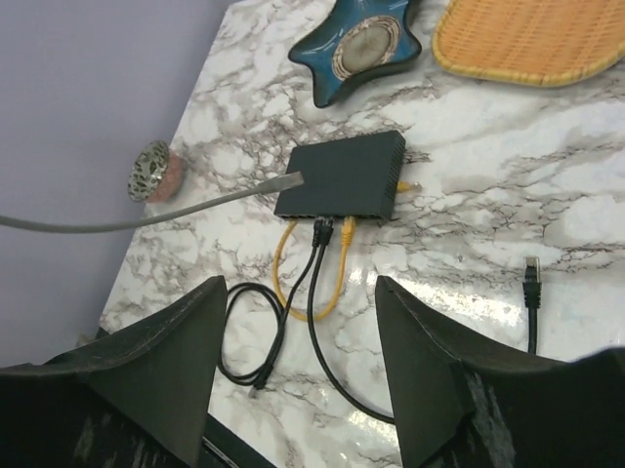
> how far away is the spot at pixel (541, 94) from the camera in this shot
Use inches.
Around 14.9 inches.
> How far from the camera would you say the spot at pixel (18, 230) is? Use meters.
It's roughly 0.626 meters from the lens.
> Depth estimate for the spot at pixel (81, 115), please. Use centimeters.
Looks like 66.6 centimeters.
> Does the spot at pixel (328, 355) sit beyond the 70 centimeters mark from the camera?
No.
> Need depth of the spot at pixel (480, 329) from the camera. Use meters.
0.346 meters or so.
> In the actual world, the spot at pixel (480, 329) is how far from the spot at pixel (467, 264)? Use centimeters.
Approximately 6.2 centimeters.
